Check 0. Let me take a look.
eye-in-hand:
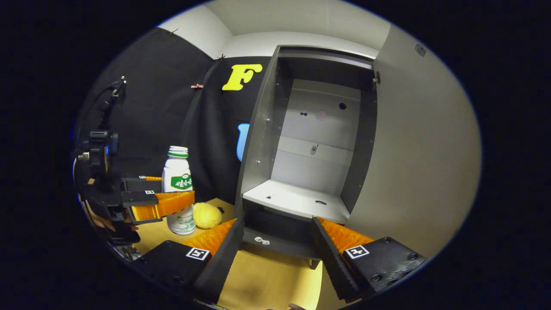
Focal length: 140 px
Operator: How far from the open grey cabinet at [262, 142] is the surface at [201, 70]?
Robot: 102.7 cm
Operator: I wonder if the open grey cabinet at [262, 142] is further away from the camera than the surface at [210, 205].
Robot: No
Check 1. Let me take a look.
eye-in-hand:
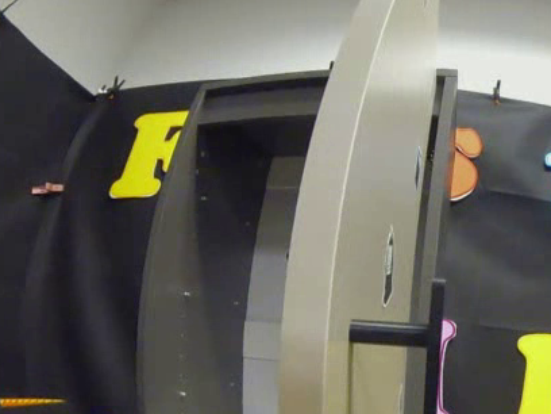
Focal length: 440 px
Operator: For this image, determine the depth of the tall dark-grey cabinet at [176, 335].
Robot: 60.0 cm
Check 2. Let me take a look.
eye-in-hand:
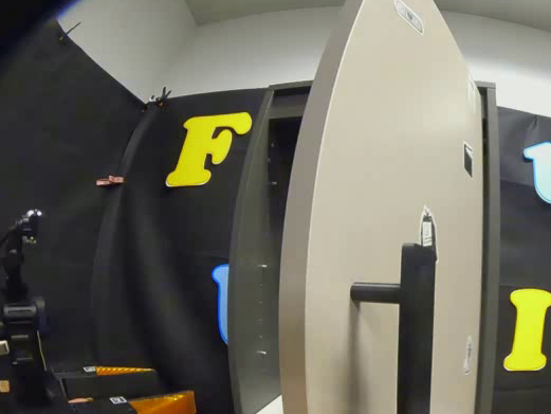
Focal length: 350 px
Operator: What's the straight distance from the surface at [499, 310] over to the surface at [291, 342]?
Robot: 93.3 cm
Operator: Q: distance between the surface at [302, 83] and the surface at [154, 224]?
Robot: 72.6 cm
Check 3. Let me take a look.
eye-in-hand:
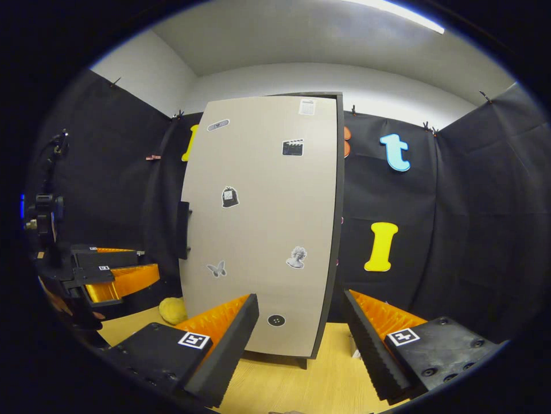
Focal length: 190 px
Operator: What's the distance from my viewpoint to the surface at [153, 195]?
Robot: 94.8 cm
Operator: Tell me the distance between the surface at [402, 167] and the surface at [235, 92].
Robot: 133.5 cm
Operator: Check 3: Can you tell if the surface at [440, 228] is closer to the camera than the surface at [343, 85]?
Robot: Yes
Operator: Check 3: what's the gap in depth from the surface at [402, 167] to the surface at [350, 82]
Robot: 18.5 cm
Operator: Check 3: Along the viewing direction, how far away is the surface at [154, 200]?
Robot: 94.9 cm
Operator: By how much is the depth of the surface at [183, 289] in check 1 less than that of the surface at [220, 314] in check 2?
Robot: 29.0 cm
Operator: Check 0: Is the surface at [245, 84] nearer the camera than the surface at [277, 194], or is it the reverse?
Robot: The surface at [277, 194]
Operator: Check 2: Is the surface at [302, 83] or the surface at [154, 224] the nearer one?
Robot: The surface at [302, 83]
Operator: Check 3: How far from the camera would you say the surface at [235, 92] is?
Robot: 116.2 cm
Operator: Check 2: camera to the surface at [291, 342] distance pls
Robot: 12.5 cm
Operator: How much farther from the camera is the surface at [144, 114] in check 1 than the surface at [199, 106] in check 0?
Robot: 45.1 cm
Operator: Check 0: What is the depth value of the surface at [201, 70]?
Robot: 79.1 cm
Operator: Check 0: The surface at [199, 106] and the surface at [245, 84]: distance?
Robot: 39.6 cm
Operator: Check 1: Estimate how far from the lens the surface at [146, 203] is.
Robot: 116.0 cm
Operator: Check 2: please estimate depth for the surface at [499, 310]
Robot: 76.3 cm
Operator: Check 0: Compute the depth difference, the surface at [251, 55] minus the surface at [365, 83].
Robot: 41.1 cm
